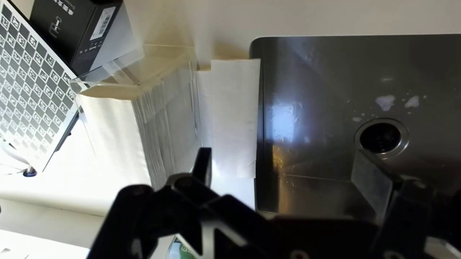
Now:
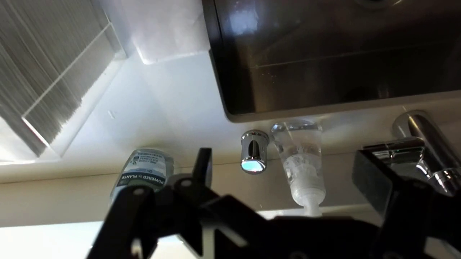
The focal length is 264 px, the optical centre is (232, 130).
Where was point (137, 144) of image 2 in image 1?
hidden
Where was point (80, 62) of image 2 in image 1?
hidden
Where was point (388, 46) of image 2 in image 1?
hidden
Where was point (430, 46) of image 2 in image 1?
hidden
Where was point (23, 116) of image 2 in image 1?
hidden
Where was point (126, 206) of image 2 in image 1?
on the gripper
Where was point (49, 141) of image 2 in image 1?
hidden
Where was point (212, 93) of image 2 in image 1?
[250, 196]
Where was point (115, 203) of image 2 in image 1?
on the gripper
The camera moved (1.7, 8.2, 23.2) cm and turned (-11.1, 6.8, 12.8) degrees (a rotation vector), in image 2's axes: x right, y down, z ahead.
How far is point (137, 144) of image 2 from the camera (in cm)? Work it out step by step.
Same point in image 1: hidden, so can't triangulate
Estimated depth ≈ 46.2 cm
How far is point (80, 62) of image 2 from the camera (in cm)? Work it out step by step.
Same point in image 1: hidden, so can't triangulate
Estimated depth ≈ 26.4 cm
